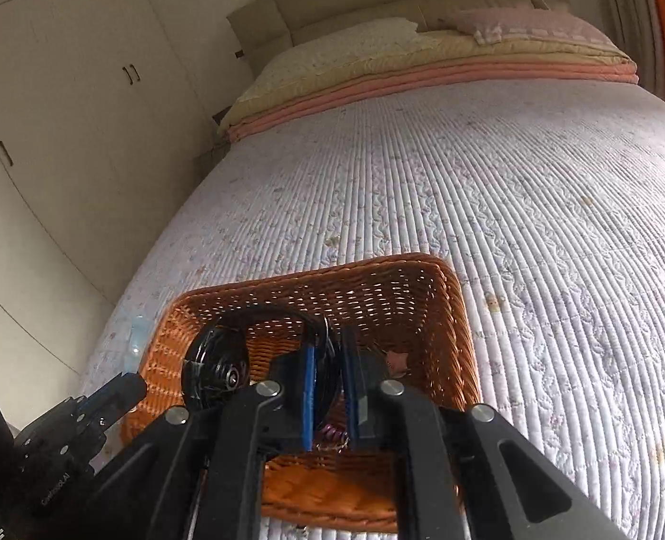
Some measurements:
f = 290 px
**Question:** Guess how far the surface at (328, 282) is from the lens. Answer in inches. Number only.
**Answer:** 9.5

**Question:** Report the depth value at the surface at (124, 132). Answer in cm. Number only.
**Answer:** 106.7

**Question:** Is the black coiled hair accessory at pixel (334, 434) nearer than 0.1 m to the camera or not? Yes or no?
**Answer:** No

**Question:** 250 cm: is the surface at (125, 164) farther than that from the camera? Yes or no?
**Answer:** No

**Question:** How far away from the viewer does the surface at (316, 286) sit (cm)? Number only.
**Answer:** 24.6

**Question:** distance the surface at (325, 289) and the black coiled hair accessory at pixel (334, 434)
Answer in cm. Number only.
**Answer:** 11.8

